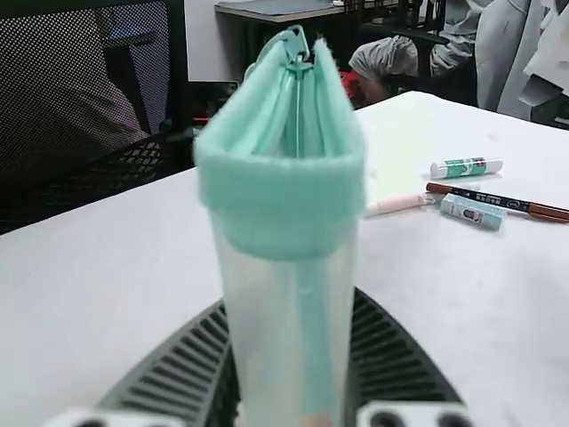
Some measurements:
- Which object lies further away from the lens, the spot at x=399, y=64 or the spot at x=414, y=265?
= spot at x=399, y=64
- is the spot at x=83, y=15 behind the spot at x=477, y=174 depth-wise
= yes
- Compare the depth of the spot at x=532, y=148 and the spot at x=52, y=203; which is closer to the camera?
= spot at x=532, y=148
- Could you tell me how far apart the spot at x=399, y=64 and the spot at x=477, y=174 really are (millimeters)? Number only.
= 955
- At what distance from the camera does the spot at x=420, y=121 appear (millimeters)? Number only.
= 533
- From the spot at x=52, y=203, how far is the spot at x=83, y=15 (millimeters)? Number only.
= 270
